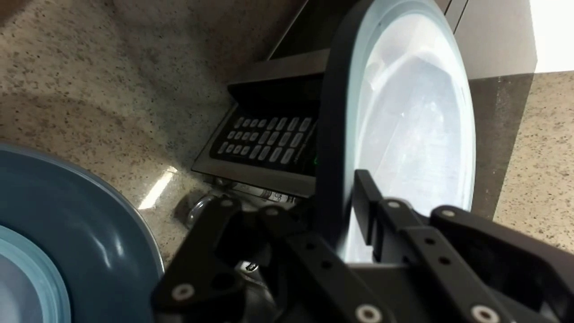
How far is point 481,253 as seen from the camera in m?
0.109

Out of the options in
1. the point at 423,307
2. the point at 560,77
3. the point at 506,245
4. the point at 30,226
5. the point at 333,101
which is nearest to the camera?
the point at 423,307

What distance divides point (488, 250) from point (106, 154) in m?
0.371

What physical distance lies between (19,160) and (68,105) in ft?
0.395

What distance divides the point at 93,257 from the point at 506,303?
0.347 metres

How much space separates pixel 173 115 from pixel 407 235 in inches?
14.48

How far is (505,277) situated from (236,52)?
17.28 inches

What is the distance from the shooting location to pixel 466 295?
7.4 cm

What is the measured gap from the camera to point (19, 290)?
1.013ft

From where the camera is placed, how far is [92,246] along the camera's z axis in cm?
31.7

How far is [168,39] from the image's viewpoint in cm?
40.1

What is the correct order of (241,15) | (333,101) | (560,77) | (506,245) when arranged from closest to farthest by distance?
(506,245)
(333,101)
(241,15)
(560,77)

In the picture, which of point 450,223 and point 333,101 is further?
point 333,101

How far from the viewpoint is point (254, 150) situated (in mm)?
344

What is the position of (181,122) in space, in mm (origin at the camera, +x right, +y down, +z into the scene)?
(-136, -50, 419)

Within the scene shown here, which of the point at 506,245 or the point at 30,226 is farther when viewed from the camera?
the point at 30,226

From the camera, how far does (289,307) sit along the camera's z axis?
8.6 cm

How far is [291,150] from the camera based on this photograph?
12.31 inches

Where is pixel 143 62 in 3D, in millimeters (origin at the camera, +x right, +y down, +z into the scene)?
(-169, -115, 382)

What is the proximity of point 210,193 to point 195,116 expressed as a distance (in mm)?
106

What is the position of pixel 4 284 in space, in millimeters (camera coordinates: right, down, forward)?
(-261, 112, 302)

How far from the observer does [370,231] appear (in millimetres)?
140

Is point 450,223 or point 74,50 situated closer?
point 450,223
